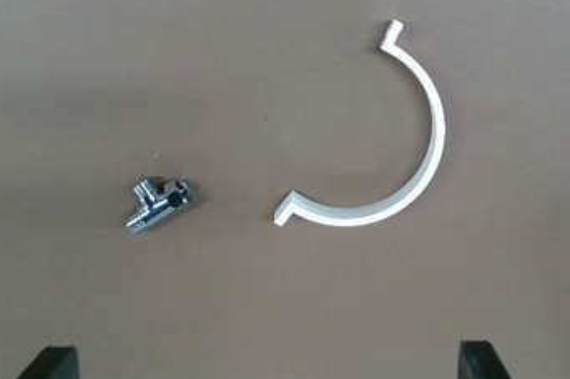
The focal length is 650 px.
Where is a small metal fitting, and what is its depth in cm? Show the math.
Position in the image: (162, 200)
Edges: (142, 179), (164, 219)
Apparent size = √((164 - 142)² + (219 - 179)²) = 46 px
Real size ≈ 3.7 cm
Distance = focal length × real size / apparent size = 650 × 3.7 / 46 = 52.3 cm
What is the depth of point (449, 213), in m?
0.551
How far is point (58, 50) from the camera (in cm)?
53.2
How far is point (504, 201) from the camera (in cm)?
54.9
